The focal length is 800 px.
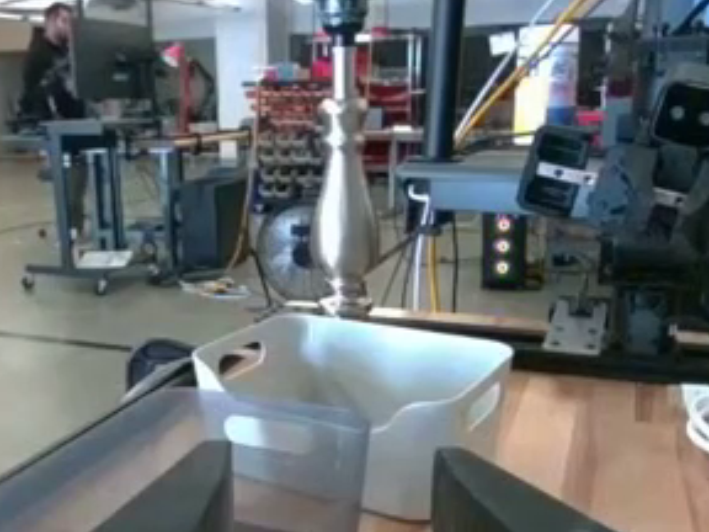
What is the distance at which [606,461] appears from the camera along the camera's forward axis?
1.575 ft

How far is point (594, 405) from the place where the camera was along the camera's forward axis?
560mm

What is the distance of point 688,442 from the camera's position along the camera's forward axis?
50.4 cm

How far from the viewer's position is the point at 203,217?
4100 mm

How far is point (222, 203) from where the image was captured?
4110 mm

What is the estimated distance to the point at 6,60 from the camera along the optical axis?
494.6 cm

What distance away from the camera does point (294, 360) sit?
1.956 feet

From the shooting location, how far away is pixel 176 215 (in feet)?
13.417

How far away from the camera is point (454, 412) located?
45.0cm
